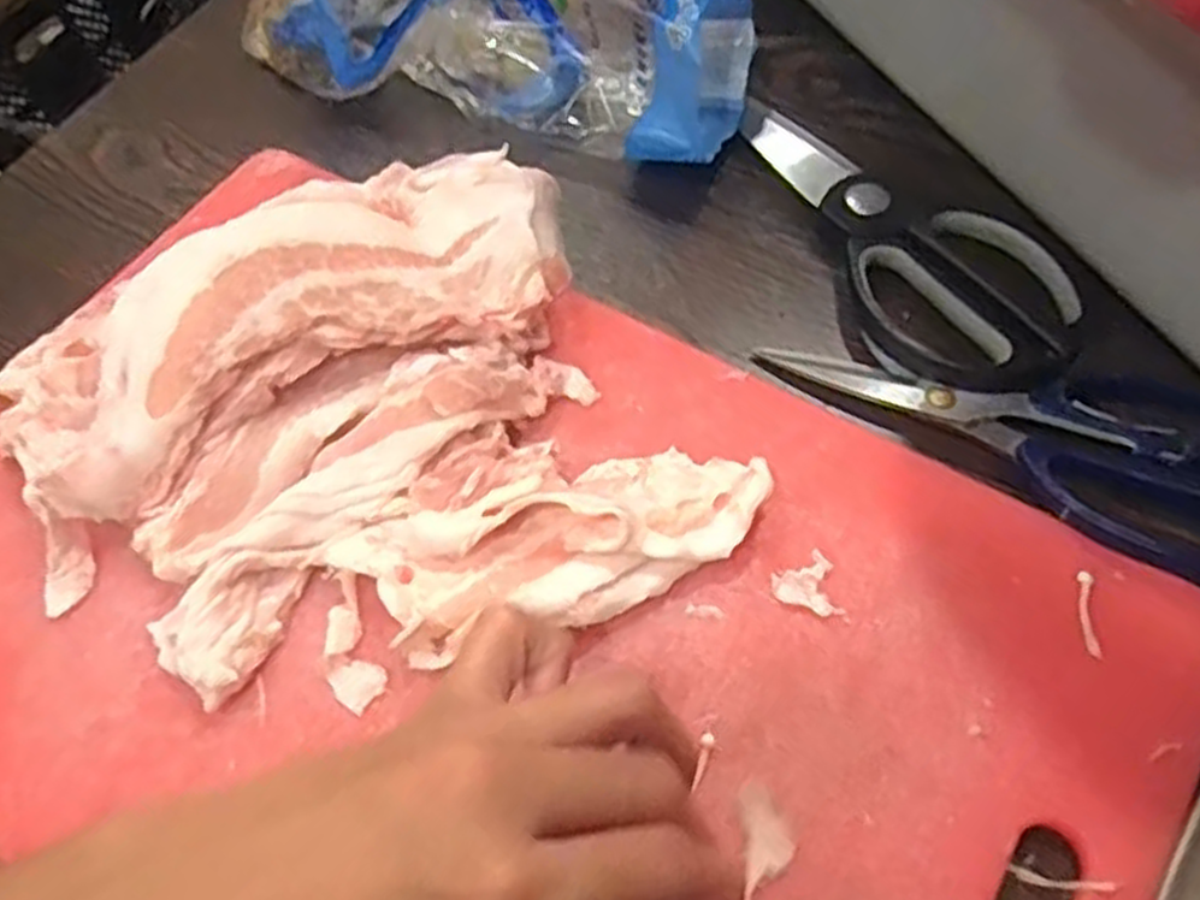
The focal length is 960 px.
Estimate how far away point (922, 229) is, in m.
0.393
